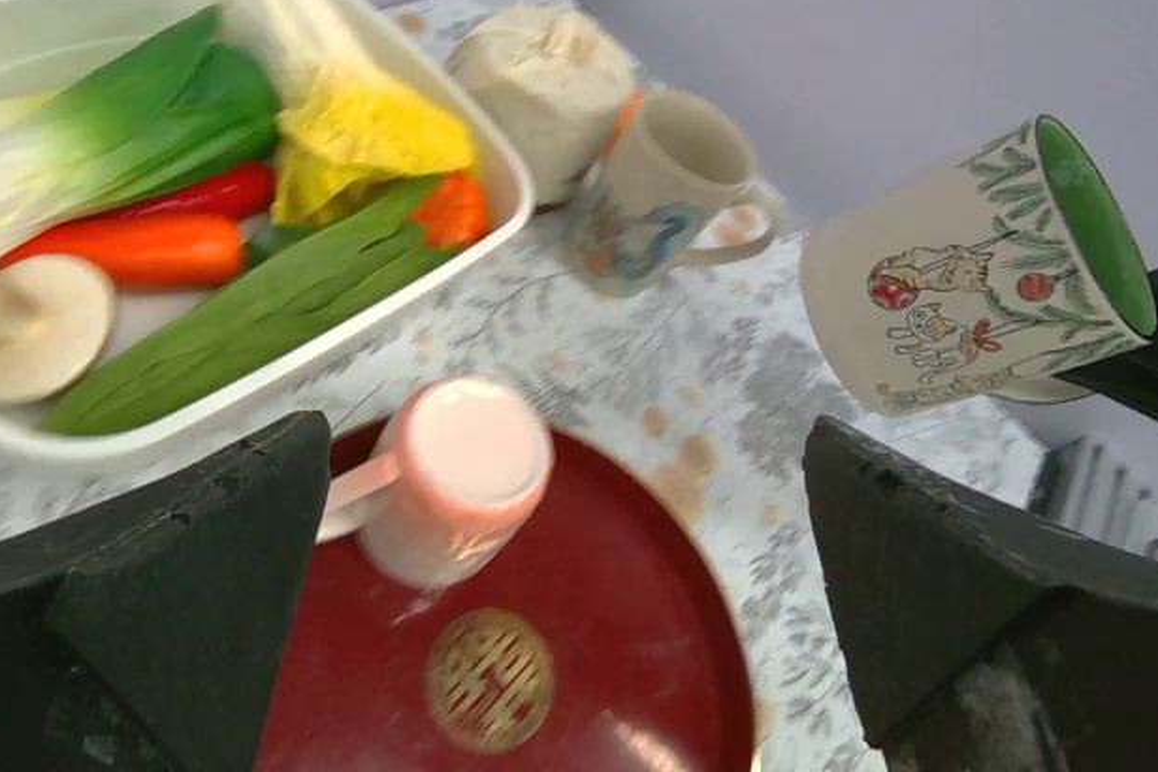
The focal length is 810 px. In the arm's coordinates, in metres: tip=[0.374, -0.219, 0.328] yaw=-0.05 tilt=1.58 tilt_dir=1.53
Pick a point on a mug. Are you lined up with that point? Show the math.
Mug: at (976, 283)
Going straight down, the gripper lands: below the picture
Offset right in the picture: about 0.185 m
Offset up in the picture: about 0.132 m
Picture right, in the arm's axes = (cos(yaw), sin(yaw)) = (cos(-0.05), sin(-0.05)) = (0.999, -0.050)
Picture up, in the arm's axes = (-sin(yaw), cos(yaw)) = (0.050, 0.999)
Move = offset right * picture right + offset up * picture up = 0.185 * (0.999, -0.050) + 0.132 * (0.050, 0.999) = (0.191, 0.123) m
Goal = tip + move = (0.374, -0.219) + (0.191, 0.123) = (0.565, -0.096) m
Length of the move = sqrt(0.191^2 + 0.123^2) = 0.227 m
Lined up (within 0.02 m)? 0.227 >= 0.02, so no
